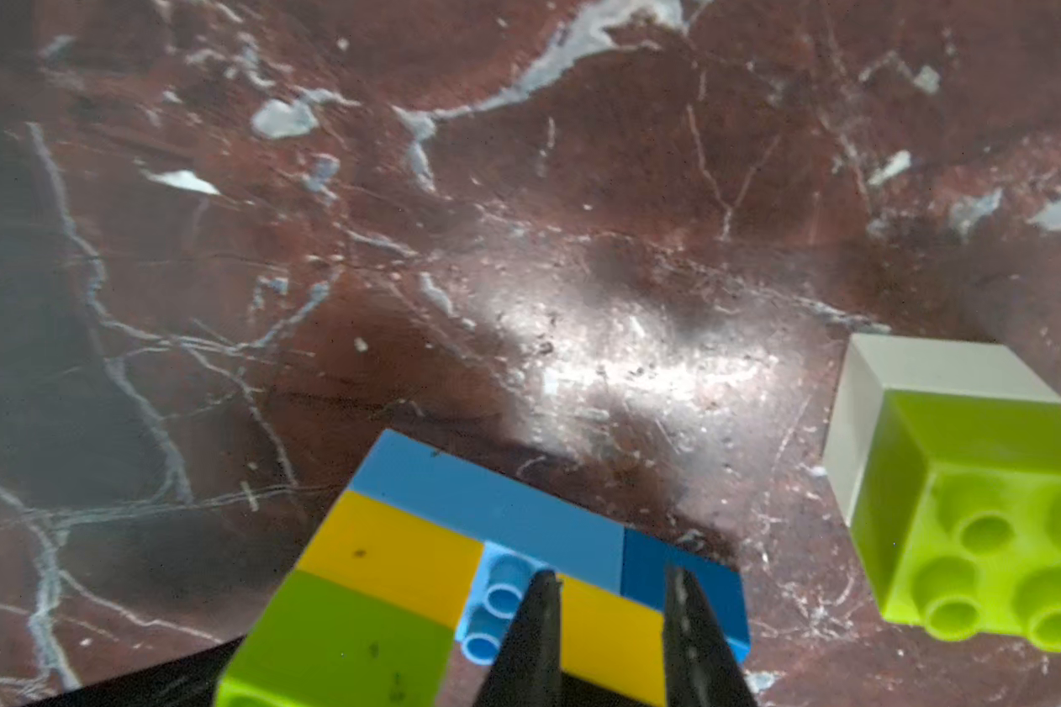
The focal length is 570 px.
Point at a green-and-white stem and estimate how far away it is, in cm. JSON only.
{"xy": [977, 494], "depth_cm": 8.4}
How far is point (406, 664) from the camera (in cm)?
10.6
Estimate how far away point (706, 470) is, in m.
0.135
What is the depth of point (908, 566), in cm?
9.2
